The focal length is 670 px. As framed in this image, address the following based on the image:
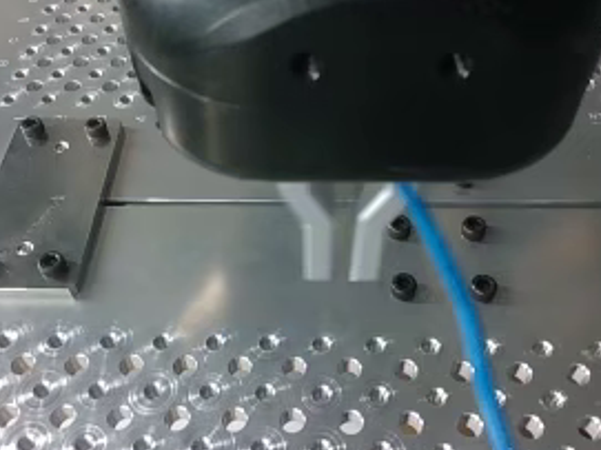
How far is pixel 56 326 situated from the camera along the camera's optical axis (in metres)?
0.258

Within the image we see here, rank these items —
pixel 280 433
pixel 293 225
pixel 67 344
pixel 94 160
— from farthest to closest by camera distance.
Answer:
pixel 94 160 → pixel 293 225 → pixel 67 344 → pixel 280 433

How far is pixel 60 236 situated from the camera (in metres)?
0.280

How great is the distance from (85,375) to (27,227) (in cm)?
7.6

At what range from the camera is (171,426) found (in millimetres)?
232

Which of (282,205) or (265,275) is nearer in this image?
(265,275)

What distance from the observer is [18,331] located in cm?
25.7

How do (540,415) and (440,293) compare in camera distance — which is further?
(440,293)

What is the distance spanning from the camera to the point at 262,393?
238 mm

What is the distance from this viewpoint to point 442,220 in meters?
0.286

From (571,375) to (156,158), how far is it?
0.651ft

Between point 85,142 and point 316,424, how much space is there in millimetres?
174

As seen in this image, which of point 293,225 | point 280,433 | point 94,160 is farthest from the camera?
point 94,160

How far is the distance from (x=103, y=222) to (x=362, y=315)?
0.120 metres

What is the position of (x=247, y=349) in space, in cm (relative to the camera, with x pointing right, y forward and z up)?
(-2.0, 25.0, -4.6)

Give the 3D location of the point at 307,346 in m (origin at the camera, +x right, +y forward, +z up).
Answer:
(0.002, 0.250, -0.045)

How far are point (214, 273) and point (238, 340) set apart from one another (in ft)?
0.108

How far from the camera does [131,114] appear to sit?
1.100 ft

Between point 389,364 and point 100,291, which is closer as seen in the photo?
point 389,364

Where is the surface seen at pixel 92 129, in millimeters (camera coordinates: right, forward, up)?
(-97, 314, 44)

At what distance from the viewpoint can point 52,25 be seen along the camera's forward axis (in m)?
0.385

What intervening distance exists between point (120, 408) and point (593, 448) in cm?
16.0

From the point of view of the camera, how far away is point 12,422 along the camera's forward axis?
23.4 cm
